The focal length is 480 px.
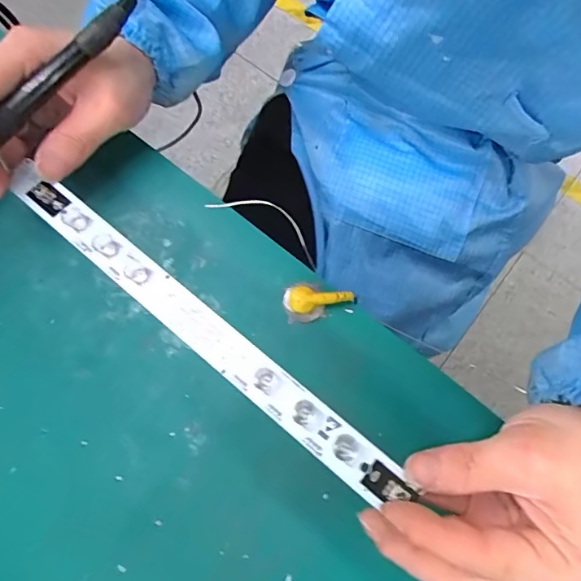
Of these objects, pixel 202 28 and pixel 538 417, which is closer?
pixel 538 417

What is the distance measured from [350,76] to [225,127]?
76.2cm

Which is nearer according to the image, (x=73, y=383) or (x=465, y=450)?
(x=465, y=450)

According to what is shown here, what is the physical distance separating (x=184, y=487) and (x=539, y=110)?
31.3cm

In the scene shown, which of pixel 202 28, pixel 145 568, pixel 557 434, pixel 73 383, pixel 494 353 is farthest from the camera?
pixel 494 353

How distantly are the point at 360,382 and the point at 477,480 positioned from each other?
8.9 centimetres

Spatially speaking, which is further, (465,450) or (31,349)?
(31,349)

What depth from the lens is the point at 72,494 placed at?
0.282 metres

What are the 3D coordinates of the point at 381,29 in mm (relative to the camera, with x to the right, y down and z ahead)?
(59, -170, 303)

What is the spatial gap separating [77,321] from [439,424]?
0.222 meters

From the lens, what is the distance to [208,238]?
316 mm

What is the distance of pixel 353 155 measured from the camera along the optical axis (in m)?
0.417

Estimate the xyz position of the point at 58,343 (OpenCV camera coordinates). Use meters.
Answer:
(-0.139, 0.031, 0.307)

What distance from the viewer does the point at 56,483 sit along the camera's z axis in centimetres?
28.4

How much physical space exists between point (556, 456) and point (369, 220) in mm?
253

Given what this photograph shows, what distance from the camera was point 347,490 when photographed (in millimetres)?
272

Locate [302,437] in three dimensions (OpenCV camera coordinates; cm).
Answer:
(0.6, 7.1, 23.9)

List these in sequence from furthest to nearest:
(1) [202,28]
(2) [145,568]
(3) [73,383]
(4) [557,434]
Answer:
(1) [202,28] > (3) [73,383] > (2) [145,568] > (4) [557,434]

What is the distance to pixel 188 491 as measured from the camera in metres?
0.280

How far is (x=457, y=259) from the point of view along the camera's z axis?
0.429m

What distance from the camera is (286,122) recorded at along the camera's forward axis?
508mm

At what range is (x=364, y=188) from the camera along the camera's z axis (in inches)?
16.20

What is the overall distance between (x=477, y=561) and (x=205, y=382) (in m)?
0.169
